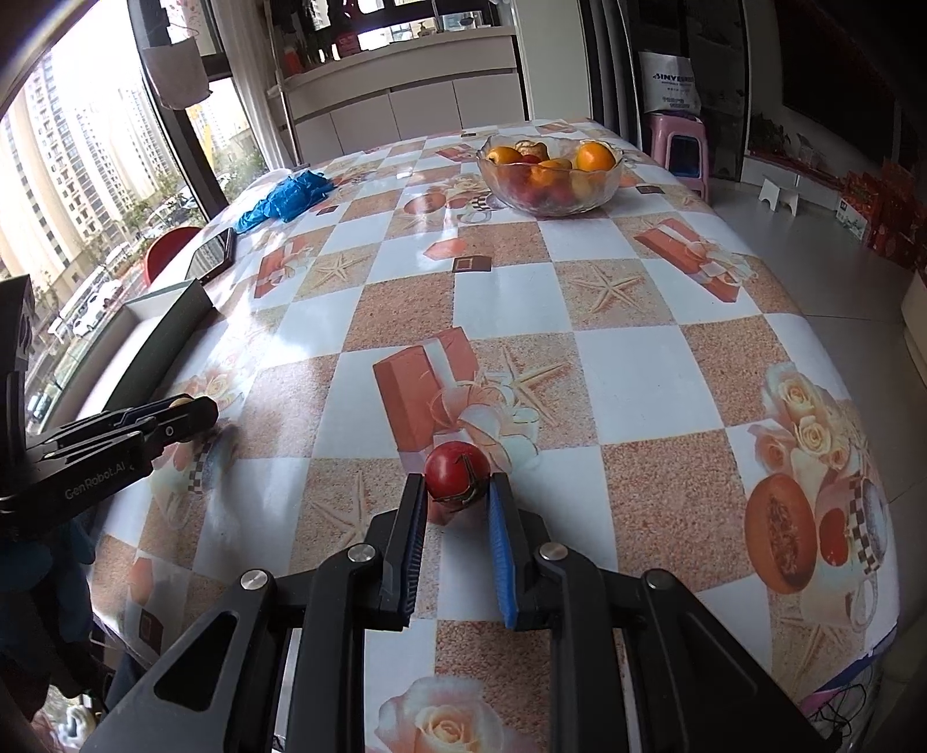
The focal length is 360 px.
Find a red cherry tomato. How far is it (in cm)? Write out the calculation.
Pixel: (455, 466)
Opposite edges: (450, 508), (462, 442)
Apparent size = √((462 - 450)² + (508 - 442)²) = 67 px
Real size ≈ 2.3 cm
Depth = focal length × real size / apparent size = 360 × 2.3 / 67 = 12.4 cm
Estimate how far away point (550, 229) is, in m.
0.24
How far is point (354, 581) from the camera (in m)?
0.07
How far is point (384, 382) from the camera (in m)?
0.18
